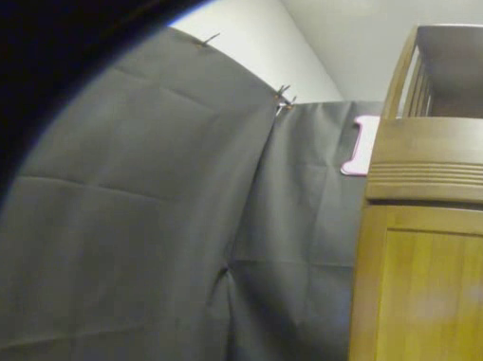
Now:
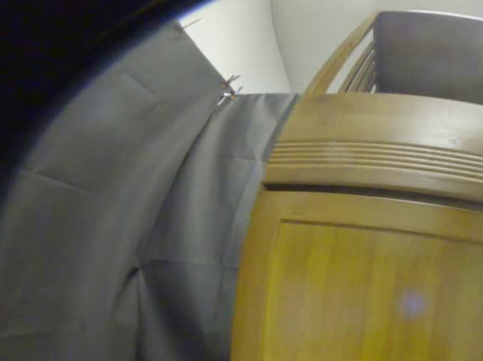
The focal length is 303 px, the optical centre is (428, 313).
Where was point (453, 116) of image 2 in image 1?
out of view
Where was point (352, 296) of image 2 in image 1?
[447, 288]
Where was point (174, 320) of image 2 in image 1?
[263, 315]
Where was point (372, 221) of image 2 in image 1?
[459, 229]
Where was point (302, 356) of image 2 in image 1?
[408, 335]
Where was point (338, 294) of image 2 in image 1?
[436, 286]
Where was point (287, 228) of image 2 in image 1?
[391, 236]
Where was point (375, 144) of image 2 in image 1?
[453, 165]
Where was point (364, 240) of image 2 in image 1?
[455, 244]
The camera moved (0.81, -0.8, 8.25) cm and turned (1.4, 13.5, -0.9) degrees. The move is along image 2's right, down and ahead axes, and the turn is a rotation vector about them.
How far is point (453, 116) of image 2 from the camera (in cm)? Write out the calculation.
Match in image 1: out of view, so can't triangulate
Depth ≈ 27.6 cm
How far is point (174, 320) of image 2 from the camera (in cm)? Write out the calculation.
Match in image 1: (263, 315)
Lens distortion: too large to triangulate
Depth ≈ 65.4 cm
